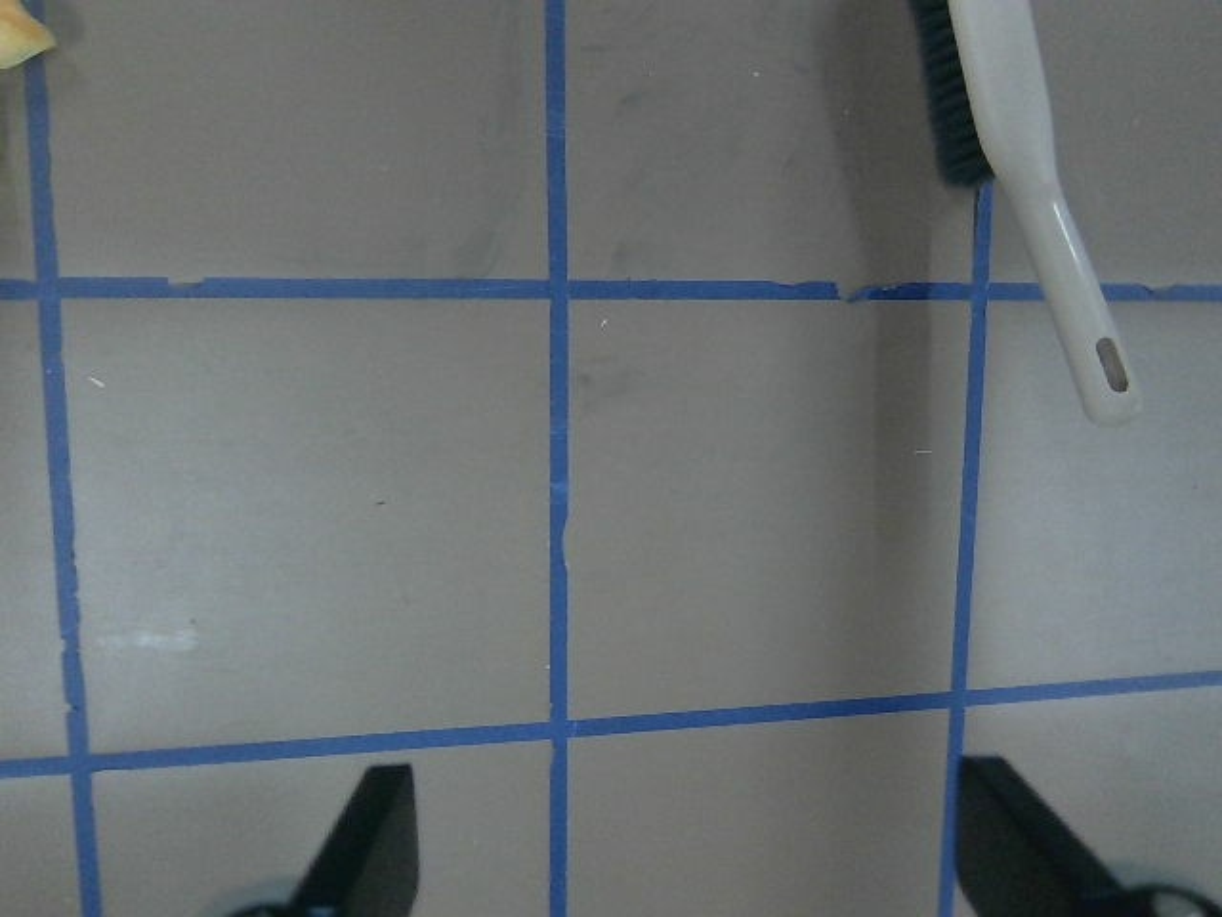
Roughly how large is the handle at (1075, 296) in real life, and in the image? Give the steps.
True size ≈ 12.5 cm
Opposite edges: (1036, 185), (1120, 423)
Size in the image = √((1120 − 1036)² + (423 − 185)²) = 252 px
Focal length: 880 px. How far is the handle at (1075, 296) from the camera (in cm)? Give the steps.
Depth = focal length × true size / size in the image = 880 × 12.5 / 252 = 43.7 cm
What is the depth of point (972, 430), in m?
0.508
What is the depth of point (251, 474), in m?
0.447
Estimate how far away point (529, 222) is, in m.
0.454
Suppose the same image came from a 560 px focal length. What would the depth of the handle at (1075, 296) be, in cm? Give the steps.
Depth = focal length × true size / size in the image = 560 × 12.5 / 252 = 27.8 cm
